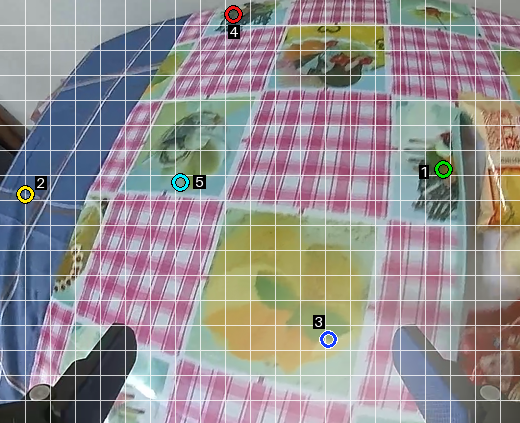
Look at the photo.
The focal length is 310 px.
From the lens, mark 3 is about 17.8cm away.
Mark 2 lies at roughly 35.6cm from the camera.
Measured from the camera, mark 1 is 20.8cm away.
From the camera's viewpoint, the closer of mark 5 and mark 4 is mark 5.
